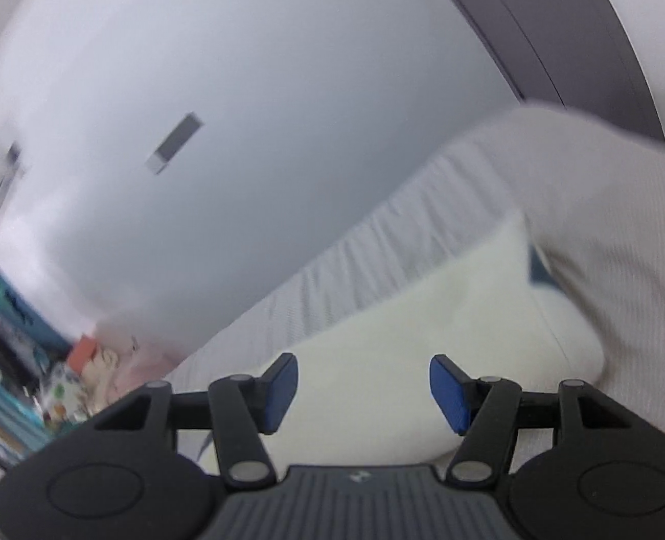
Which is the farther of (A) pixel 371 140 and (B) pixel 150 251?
(B) pixel 150 251

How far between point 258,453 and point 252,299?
1940 mm

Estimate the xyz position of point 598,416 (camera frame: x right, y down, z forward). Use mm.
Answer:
(62, 35, 69)

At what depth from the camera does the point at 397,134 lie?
5.086 ft

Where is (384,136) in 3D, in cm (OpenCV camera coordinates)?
(21.6, -57.4, 155.9)

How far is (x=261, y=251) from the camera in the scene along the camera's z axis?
72.03 inches

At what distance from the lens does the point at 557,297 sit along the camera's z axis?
0.249 meters

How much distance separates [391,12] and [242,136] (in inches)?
32.70

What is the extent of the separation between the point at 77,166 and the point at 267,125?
1.065 m

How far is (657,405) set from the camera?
0.179 m

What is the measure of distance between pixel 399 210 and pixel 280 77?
1.100 metres

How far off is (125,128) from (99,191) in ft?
1.221

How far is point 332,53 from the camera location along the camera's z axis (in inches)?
55.09

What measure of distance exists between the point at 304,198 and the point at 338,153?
0.257 m

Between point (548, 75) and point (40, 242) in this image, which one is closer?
point (548, 75)

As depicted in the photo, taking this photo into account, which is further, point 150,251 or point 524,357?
point 150,251

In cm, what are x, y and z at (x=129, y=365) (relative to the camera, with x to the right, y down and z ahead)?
(-115.7, 52.7, 188.8)

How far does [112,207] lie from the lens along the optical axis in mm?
1738

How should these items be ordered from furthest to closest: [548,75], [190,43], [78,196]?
[78,196], [190,43], [548,75]

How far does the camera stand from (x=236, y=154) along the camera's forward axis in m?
1.616

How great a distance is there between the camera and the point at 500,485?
53 millimetres

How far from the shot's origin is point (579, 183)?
37.4cm

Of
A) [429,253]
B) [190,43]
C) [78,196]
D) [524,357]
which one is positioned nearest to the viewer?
[524,357]
